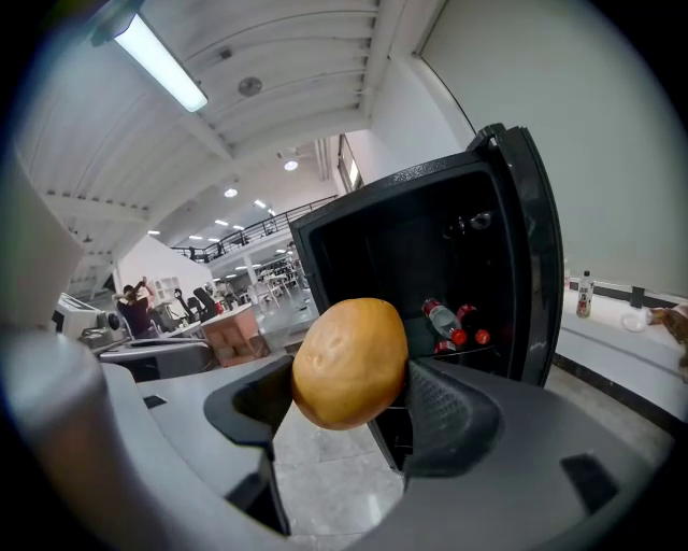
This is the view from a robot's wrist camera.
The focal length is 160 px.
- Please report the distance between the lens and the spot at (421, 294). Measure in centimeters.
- 55 cm.
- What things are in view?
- A gripper, a rounded orange-brown object, an open black fridge, bottles, a person, desks, chairs, a railing and ceiling lights.
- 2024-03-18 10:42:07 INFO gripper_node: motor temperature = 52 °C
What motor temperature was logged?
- 52 °C
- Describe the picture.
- A gripper holds a rounded orange-brown object in front of an open black fridge with bottles inside, in a large white indoor space.
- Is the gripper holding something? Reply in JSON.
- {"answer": "yes"}
